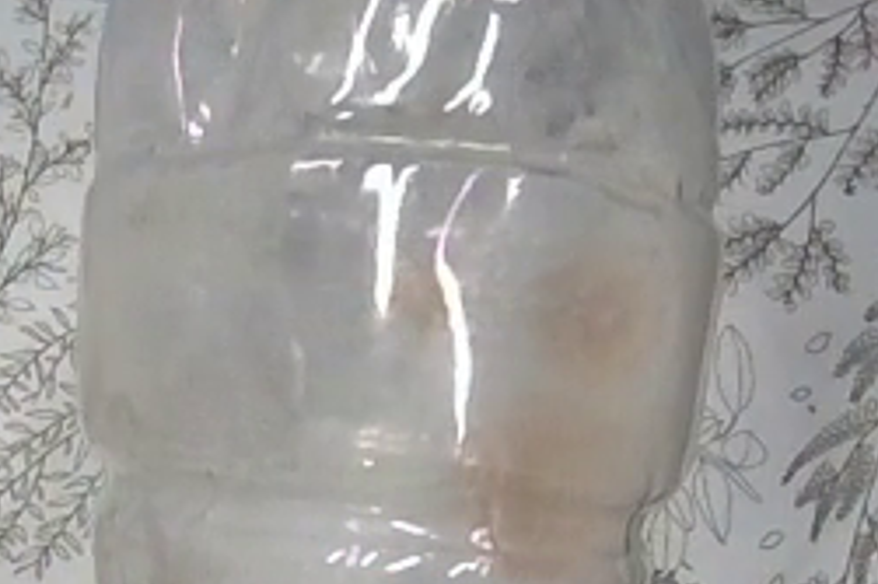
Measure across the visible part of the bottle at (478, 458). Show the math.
Physical size ≈ 4.4 cm
Edges: (106, 458), (683, 458)
Apparent size = 683 - 106 = 577 px
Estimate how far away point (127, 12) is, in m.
0.105
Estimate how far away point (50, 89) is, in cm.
32.4
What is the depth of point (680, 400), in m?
0.104
